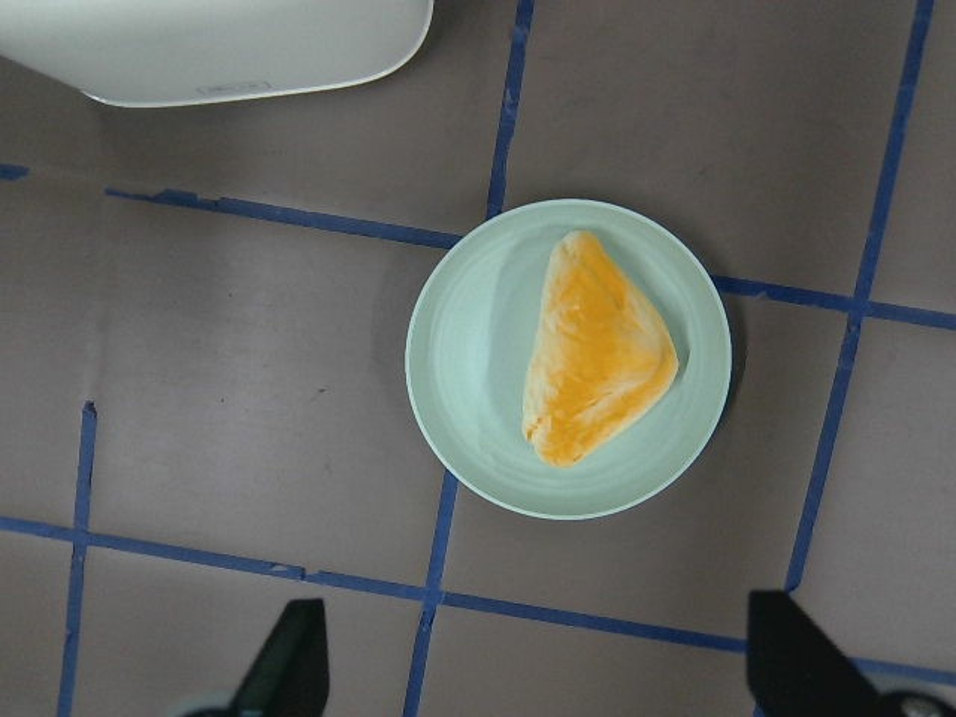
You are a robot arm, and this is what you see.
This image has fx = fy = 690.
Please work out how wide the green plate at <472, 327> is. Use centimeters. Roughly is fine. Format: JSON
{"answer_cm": 20}
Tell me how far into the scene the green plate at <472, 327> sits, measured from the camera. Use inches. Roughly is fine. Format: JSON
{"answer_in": 17}
